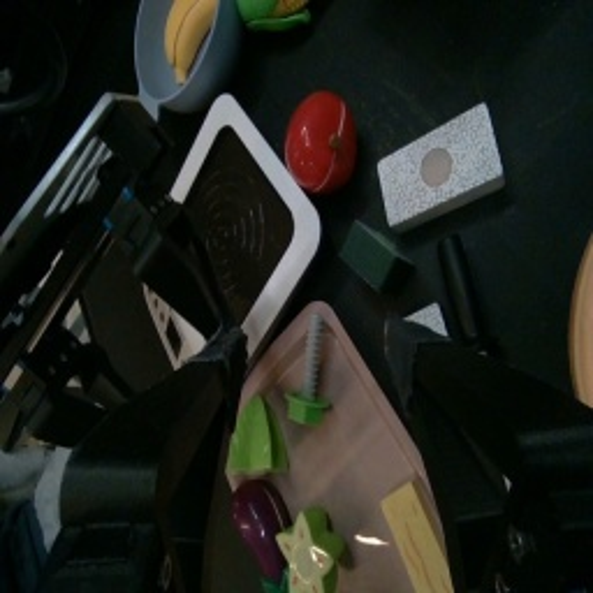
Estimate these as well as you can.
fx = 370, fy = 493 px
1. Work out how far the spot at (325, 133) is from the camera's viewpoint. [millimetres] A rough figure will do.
~261 mm.
